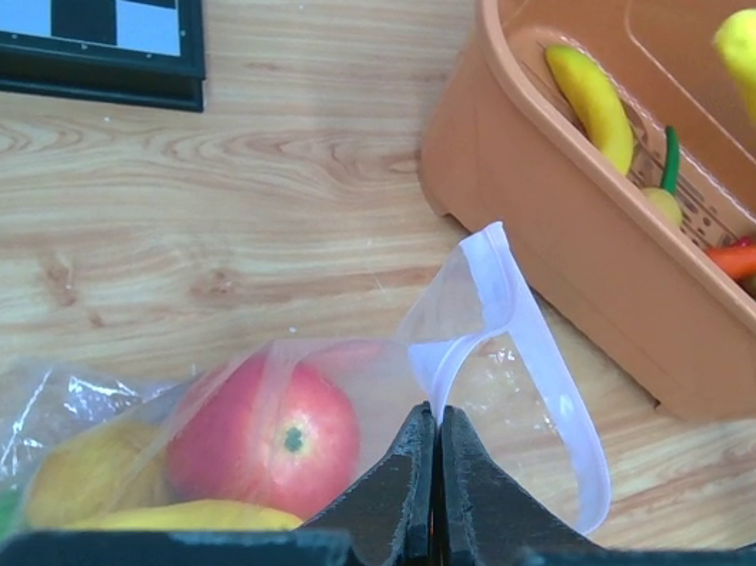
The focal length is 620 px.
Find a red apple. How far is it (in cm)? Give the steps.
Pixel: (266, 446)
Edge pixels: (254, 503), (277, 375)
Size in the image = √((277 − 254)² + (503 − 375)²) = 130 px
True size ≈ 5.1 cm
Depth = focal length × true size / size in the image = 620 × 5.1 / 130 = 24.3 cm
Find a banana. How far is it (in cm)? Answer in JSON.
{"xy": [586, 86], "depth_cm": 50.9}
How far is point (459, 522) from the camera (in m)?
0.083
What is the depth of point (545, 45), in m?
0.541
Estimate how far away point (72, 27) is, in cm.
37.0
